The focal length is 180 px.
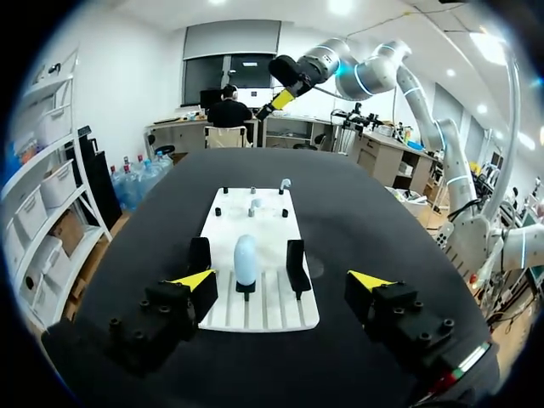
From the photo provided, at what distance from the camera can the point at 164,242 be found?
24.3 cm

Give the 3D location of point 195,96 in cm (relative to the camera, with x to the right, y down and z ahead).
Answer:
(-138.8, -182.8, 228.8)

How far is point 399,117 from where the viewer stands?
7.894 ft

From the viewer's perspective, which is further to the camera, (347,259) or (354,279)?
(347,259)

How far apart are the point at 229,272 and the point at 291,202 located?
0.207 metres

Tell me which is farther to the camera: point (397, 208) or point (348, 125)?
point (348, 125)

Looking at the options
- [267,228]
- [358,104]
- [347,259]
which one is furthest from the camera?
[358,104]

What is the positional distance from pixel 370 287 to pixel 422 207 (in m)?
2.076

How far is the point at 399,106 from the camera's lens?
7.528 feet

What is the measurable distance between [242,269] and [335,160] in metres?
0.609

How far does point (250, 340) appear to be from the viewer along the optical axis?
0.146m

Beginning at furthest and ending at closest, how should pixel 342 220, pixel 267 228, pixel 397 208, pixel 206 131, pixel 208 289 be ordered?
pixel 206 131 → pixel 397 208 → pixel 342 220 → pixel 267 228 → pixel 208 289

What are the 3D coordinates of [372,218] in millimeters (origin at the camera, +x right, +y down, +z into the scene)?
(199, 24, 350)

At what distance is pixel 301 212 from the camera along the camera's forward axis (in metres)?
0.349

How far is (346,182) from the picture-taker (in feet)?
1.628

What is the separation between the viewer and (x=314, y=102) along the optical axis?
2.375m

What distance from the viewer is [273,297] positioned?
0.187m

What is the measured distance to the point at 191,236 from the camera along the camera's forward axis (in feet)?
0.859

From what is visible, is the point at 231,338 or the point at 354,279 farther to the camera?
the point at 231,338

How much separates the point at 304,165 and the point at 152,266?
509mm

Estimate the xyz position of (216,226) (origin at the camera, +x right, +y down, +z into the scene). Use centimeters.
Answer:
(-10.6, 3.1, 28.2)

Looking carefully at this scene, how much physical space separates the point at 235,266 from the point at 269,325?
0.073 m

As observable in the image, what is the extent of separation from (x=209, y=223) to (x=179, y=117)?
2543 mm
